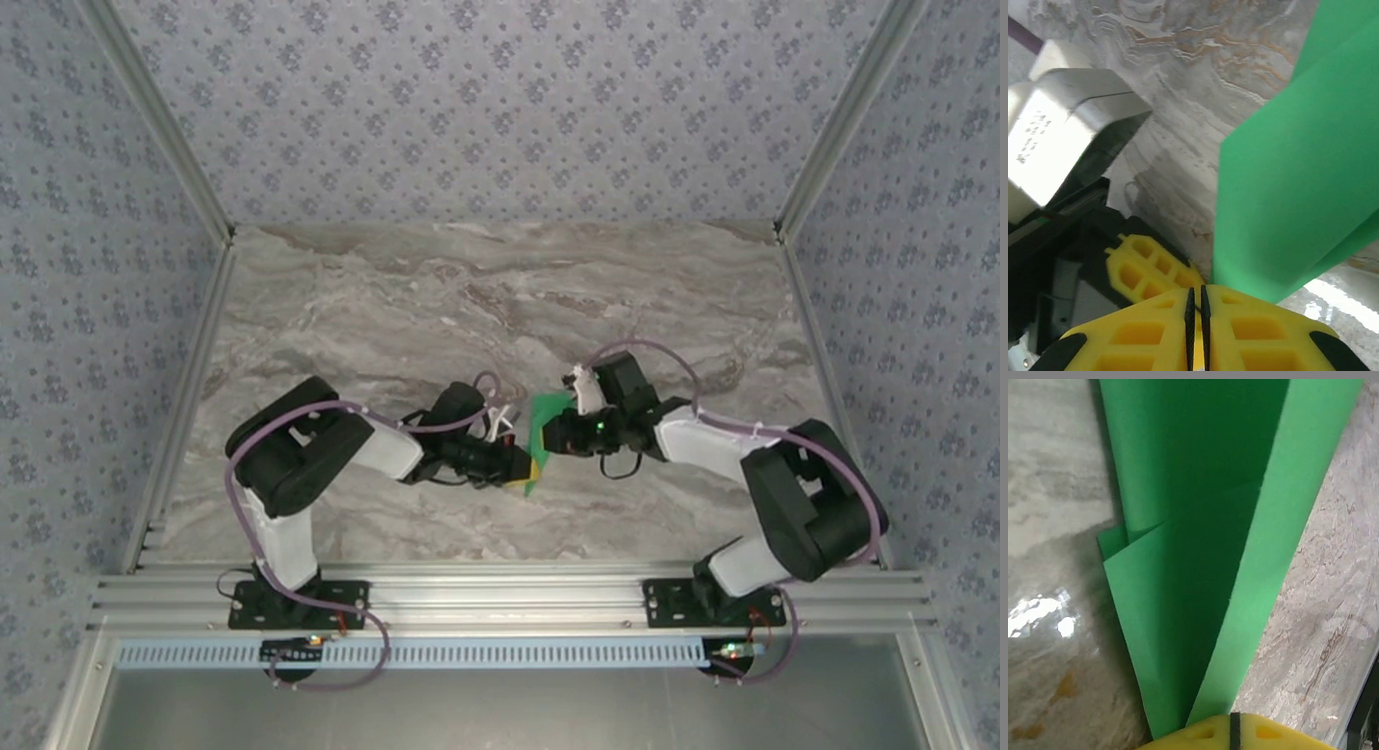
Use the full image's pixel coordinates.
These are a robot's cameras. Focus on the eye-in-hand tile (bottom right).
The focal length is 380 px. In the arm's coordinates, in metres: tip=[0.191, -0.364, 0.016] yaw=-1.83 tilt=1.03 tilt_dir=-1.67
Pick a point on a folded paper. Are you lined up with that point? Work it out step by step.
Folded paper: at (1195, 554)
Going straight down, the gripper lands at: (1204, 725)
Gap right in the image ≈ -0.014 m
Gap up in the image ≈ 0.049 m
Image right, in the arm's axes = (cos(yaw), sin(yaw)) = (cos(-1.83), sin(-1.83)) = (-0.256, -0.967)
Image up, in the arm's axes = (-sin(yaw), cos(yaw)) = (0.967, -0.256)
Move = gap right × image right + gap up × image up = -0.014 × (-0.256, -0.967) + 0.049 × (0.967, -0.256) = (0.051, 0.001) m
New position = tip + move = (0.191, -0.364) + (0.051, 0.001) = (0.242, -0.363) m
Length of the move = √(0.051² + 0.001²) = 0.051 m
Lined up (within 0.02 m)? 0.051 ≥ 0.02, so no
